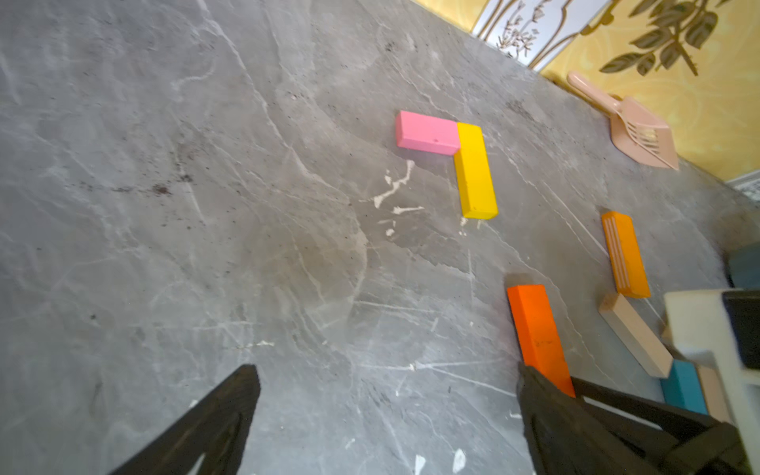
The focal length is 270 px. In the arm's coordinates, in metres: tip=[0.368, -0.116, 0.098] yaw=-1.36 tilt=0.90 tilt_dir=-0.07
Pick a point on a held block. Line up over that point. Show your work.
Held block: at (539, 333)
Where the gripper would land: (336, 364)
Gap right in the image ≈ 0.154 m
Gap up in the image ≈ 0.019 m
Image right, in the arm's axes = (cos(yaw), sin(yaw)) = (cos(-1.36), sin(-1.36)) = (0.209, -0.978)
Image up, in the arm's axes = (-sin(yaw), cos(yaw)) = (0.978, 0.209)
Move = gap right × image right + gap up × image up = 0.154 × (0.209, -0.978) + 0.019 × (0.978, 0.209) = (0.051, -0.147) m
New position = tip + move = (0.368, -0.116) + (0.051, -0.147) = (0.419, -0.263) m
Length of the move = √(0.051² + (-0.147)²) = 0.156 m
Lined up to begin with (within 0.02 m)? 0.156 ≥ 0.02, so no
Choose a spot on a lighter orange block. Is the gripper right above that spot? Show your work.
Lighter orange block: at (625, 255)
Where the gripper would land: (336, 364)
Gap right in the image ≈ 0.301 m
Gap up in the image ≈ 0.093 m
Image right, in the arm's axes = (cos(yaw), sin(yaw)) = (cos(-1.36), sin(-1.36)) = (0.209, -0.978)
Image up, in the arm's axes = (-sin(yaw), cos(yaw)) = (0.978, 0.209)
Move = gap right × image right + gap up × image up = 0.301 × (0.209, -0.978) + 0.093 × (0.978, 0.209) = (0.154, -0.275) m
New position = tip + move = (0.368, -0.116) + (0.154, -0.275) = (0.522, -0.391) m
Length of the move = √(0.154² + (-0.275)²) = 0.315 m
Lined up (within 0.02 m)? 0.315 ≥ 0.02, so no
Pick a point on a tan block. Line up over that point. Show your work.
Tan block: at (635, 335)
Where the gripper would land: (336, 364)
Gap right in the image ≈ 0.279 m
Gap up in the image ≈ 0.018 m
Image right, in the arm's axes = (cos(yaw), sin(yaw)) = (cos(-1.36), sin(-1.36)) = (0.209, -0.978)
Image up, in the arm's axes = (-sin(yaw), cos(yaw)) = (0.978, 0.209)
Move = gap right × image right + gap up × image up = 0.279 × (0.209, -0.978) + 0.018 × (0.978, 0.209) = (0.076, -0.269) m
New position = tip + move = (0.368, -0.116) + (0.076, -0.269) = (0.444, -0.385) m
Length of the move = √(0.076² + (-0.269)²) = 0.280 m
Lined up to begin with (within 0.02 m)? 0.280 ≥ 0.02, so no
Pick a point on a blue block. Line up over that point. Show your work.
Blue block: at (683, 386)
Where the gripper would land: (336, 364)
Gap right in the image ≈ 0.313 m
Gap up in the image ≈ -0.023 m
Image right, in the arm's axes = (cos(yaw), sin(yaw)) = (cos(-1.36), sin(-1.36)) = (0.209, -0.978)
Image up, in the arm's axes = (-sin(yaw), cos(yaw)) = (0.978, 0.209)
Move = gap right × image right + gap up × image up = 0.313 × (0.209, -0.978) + (-0.023) × (0.978, 0.209) = (0.043, -0.311) m
New position = tip + move = (0.368, -0.116) + (0.043, -0.311) = (0.411, -0.427) m
Length of the move = √(0.043² + (-0.311)²) = 0.314 m
Lined up to begin with (within 0.02 m)? 0.314 ≥ 0.02, so no
